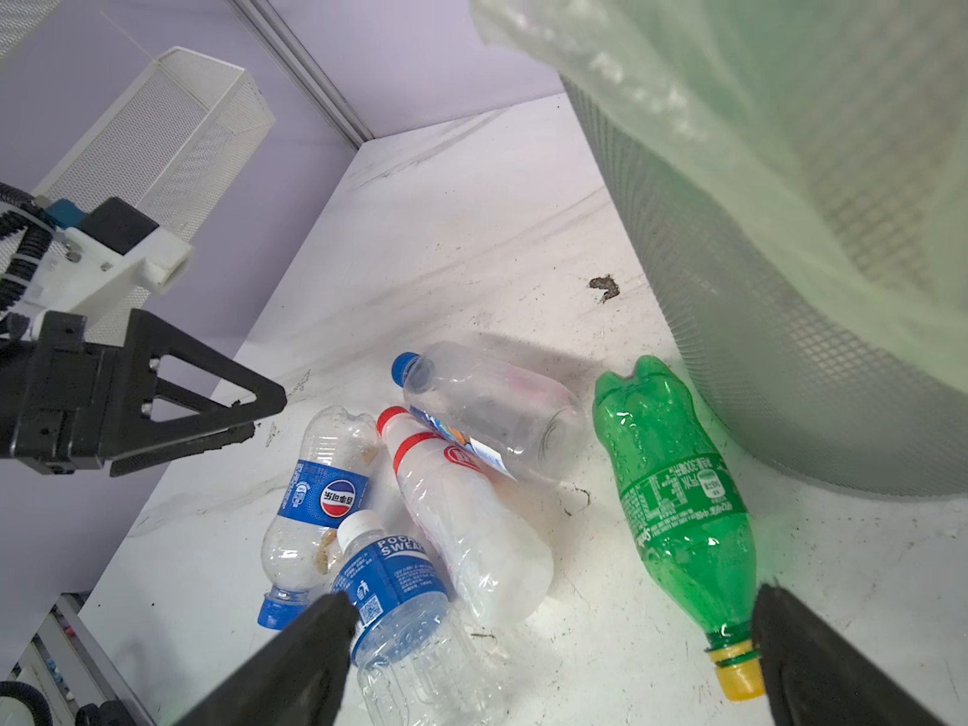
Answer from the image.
### Is the green bottle small enough across to fit a 4.1 centimetres opening?
No.

### Estimate the camera's range to the green bottle. In cm, please. Leave out the unit.
20.9

